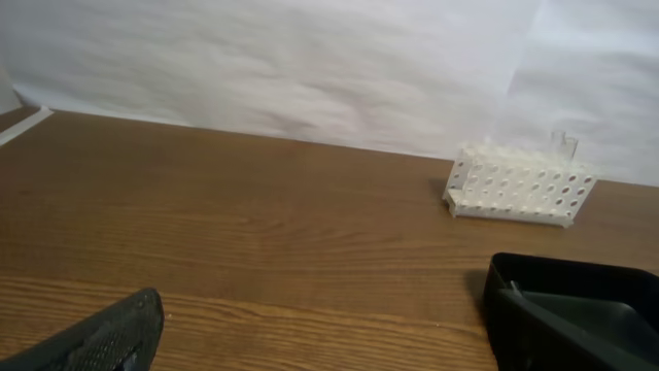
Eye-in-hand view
Depth reading at the white wall at pixel 308,62 (m)? -> 0.567
How far away does the point at 152,34 sit from the point where this was shot (m)? -> 0.560
I'd like to know which is nearer the camera: the rack at pixel 519,184 or the point at 645,122. -> rack at pixel 519,184
is the point at 436,202 closer than 0.7 m to the camera
Reply YES or NO. -> YES.
i need the depth for the point at 110,260
Give it in m. -> 0.329
